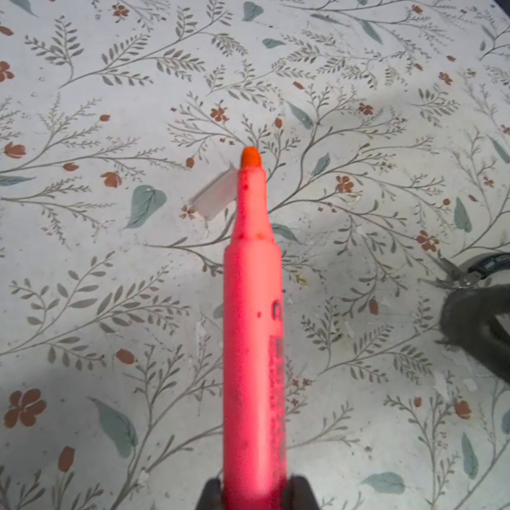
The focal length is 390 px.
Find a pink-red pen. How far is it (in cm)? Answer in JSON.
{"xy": [255, 469], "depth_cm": 7.6}
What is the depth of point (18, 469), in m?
0.167
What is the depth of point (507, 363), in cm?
14.6
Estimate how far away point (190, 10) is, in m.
0.325
